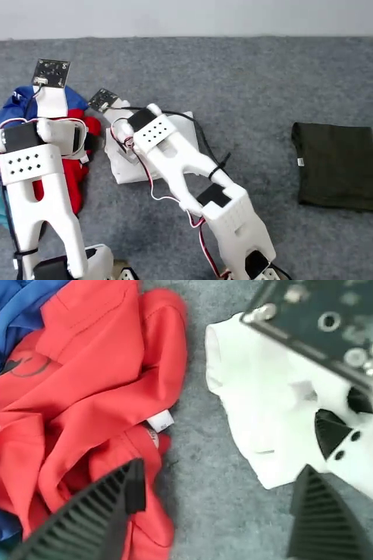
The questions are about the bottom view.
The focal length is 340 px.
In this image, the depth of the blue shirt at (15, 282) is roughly 23.0 cm.
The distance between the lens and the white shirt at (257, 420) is 23.2 cm.
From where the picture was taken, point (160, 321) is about 21.3 cm away.
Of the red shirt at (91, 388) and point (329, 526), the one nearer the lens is point (329, 526).
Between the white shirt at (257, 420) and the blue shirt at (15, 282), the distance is 19.1 cm.
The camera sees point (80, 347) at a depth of 21.2 cm.
